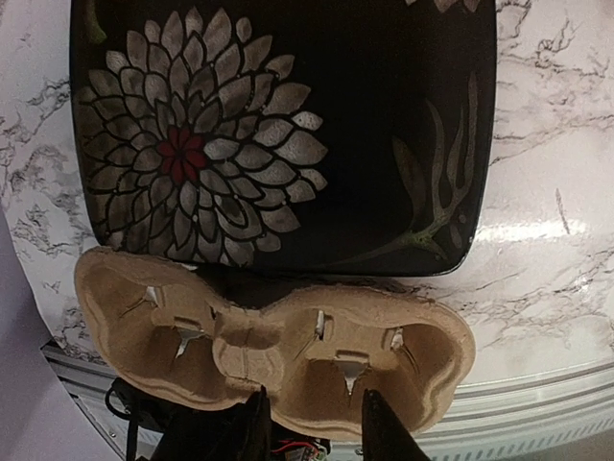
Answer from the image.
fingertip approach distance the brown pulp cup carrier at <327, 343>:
8.2 centimeters.
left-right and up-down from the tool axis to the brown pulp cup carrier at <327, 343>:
0.8 centimeters right, 4.9 centimeters down.
